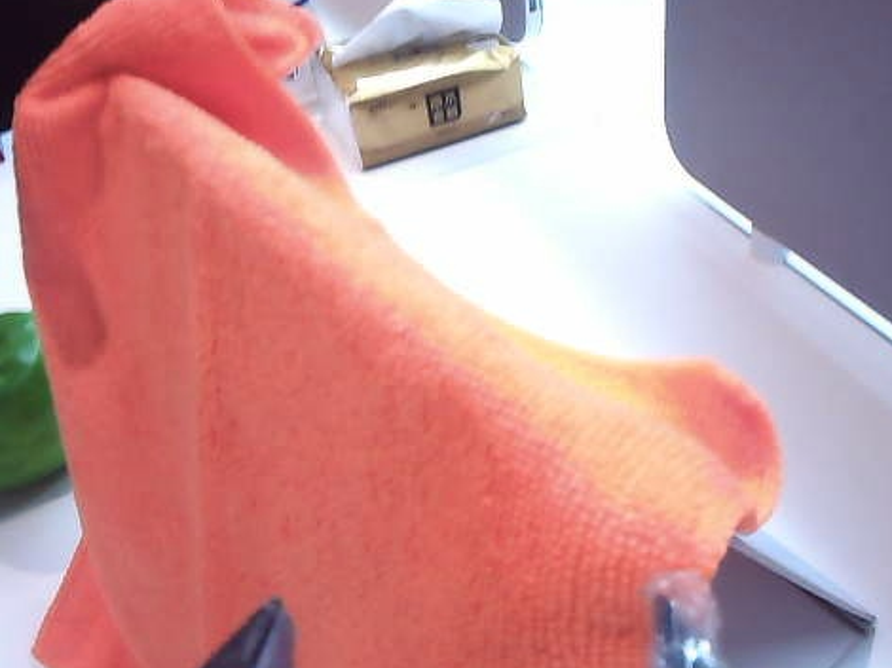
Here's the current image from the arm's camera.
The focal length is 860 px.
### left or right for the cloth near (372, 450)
Going by the photo, left.

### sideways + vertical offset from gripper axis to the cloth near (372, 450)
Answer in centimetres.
The gripper should go 2.8 cm left and 3.6 cm down.

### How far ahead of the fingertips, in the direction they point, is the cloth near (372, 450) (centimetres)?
6.3 cm more.

